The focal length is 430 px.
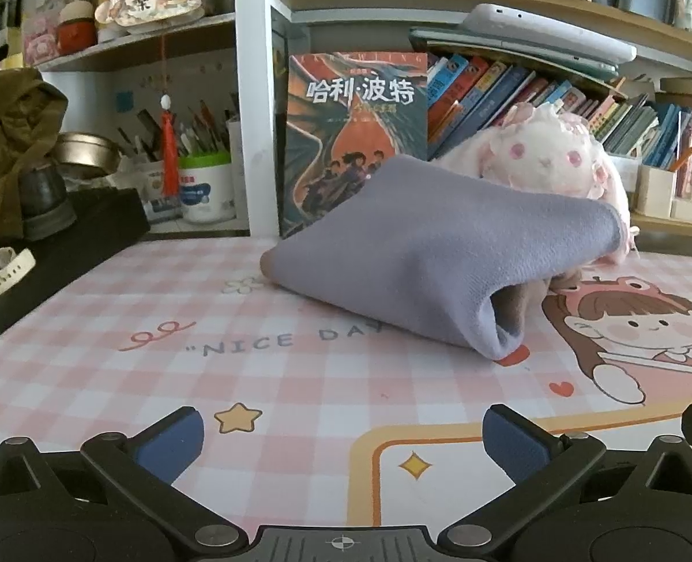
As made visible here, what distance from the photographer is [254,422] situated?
0.704ft

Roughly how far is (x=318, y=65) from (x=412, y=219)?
280mm

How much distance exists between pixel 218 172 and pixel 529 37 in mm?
447

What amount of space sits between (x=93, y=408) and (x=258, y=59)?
1.354ft

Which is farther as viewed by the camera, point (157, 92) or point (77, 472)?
point (157, 92)

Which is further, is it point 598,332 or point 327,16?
point 327,16

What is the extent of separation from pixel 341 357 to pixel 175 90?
0.716 metres

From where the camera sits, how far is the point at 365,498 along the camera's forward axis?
0.547 feet

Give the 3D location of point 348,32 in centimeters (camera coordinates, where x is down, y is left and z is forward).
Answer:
(-42.7, -0.4, 65.2)

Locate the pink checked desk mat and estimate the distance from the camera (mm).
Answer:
(113,369), 257 mm

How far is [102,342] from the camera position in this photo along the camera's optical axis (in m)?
0.292

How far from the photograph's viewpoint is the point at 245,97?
47.1 cm

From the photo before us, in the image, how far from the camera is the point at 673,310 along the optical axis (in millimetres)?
322

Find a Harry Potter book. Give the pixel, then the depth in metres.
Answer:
(354, 139), 0.460 metres

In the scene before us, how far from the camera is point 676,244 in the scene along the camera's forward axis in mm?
517

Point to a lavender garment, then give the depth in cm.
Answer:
(429,248), 25.8 cm

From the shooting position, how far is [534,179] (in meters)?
0.416

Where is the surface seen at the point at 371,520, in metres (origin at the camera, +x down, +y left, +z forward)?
(0.097, -0.010, 0.156)

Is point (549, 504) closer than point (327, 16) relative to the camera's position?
Yes

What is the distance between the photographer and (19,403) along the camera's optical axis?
0.703 ft
